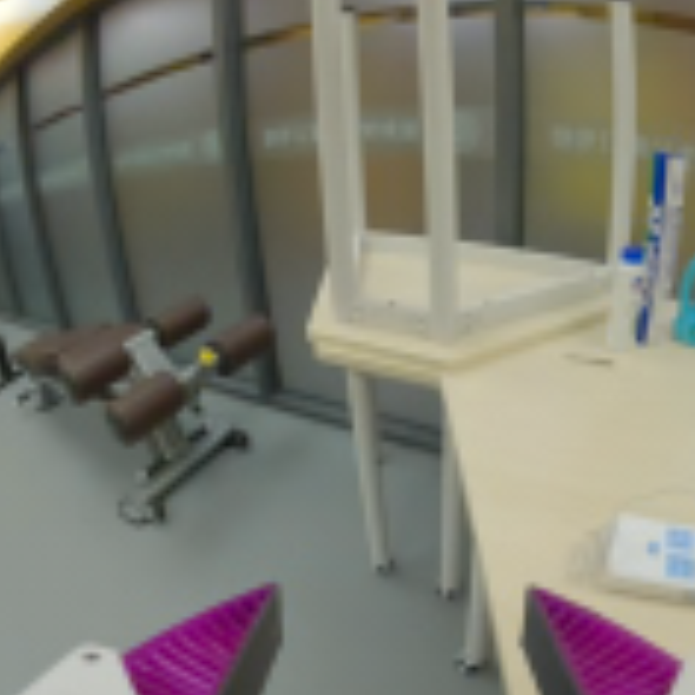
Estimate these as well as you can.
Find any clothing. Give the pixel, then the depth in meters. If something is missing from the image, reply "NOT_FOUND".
NOT_FOUND
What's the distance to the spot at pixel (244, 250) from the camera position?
Roughly 1.90 metres from the viewpoint.
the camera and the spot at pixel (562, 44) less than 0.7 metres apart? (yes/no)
no
